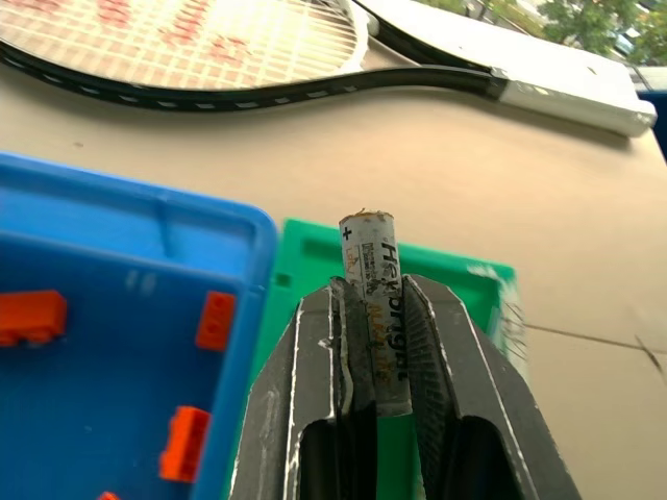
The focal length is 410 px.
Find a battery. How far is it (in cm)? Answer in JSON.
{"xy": [370, 302], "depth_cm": 9.3}
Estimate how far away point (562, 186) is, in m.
0.34
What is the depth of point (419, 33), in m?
0.38
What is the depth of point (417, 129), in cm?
33.8
